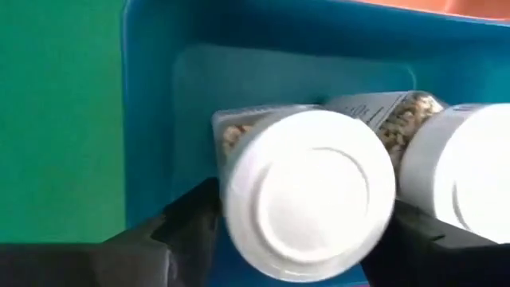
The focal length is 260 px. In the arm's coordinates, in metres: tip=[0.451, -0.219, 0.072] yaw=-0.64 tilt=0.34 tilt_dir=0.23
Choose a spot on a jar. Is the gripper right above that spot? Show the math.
Jar: at (307, 192)
Going straight down, the gripper lands at: (283, 189)
Error right in the picture ≈ -0.009 m (measured parallel to the ground, though from here the point appears right of the landing spot)
Error up in the picture ≈ 0.012 m
Picture right, in the arm's axes = (cos(yaw), sin(yaw)) = (cos(-0.64), sin(-0.64)) = (0.802, -0.597)
Picture up, in the arm's axes = (-sin(yaw), cos(yaw)) = (0.597, 0.802)
Move = error right × picture right + error up × picture up = -0.009 × (0.802, -0.597) + 0.012 × (0.597, 0.802) = (0.000, 0.015) m
Goal = tip + move = (0.451, -0.219) + (0.000, 0.015) = (0.451, -0.204) m
Length of the move = √(0.000² + 0.015²) = 0.015 m
Lined up (within 0.02 m)? 0.015 < 0.02, so yes
